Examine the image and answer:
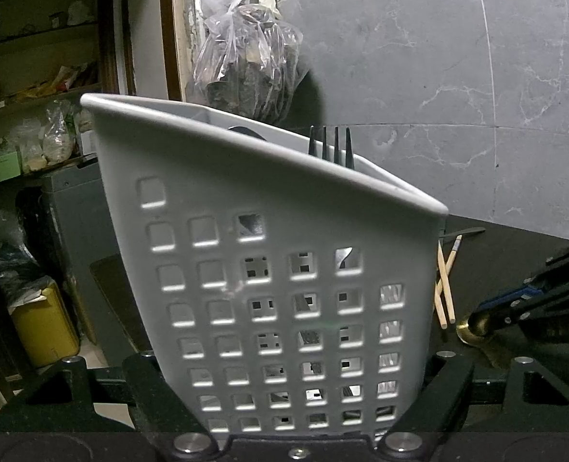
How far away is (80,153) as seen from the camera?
1.685m

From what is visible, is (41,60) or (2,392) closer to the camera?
(2,392)

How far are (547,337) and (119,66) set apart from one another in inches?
80.84

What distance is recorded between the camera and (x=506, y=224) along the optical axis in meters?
0.450

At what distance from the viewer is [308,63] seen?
26.33 inches

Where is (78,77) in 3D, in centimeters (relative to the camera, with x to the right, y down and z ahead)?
(-109.3, -83.1, 158.2)

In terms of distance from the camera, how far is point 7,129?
139.6 centimetres

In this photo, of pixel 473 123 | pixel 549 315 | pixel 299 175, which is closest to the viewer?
pixel 299 175

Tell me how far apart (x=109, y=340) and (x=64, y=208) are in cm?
47.4

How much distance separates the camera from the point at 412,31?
0.477m

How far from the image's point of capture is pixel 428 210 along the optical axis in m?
0.074

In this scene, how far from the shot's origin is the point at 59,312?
1334 millimetres

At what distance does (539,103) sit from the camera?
14.29 inches

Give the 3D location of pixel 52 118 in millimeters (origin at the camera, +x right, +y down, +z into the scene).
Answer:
(-1217, -608, 1562)

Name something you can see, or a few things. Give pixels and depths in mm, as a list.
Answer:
- basket (266,257): 79 mm

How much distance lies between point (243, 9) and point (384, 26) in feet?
0.828

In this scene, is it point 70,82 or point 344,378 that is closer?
point 344,378
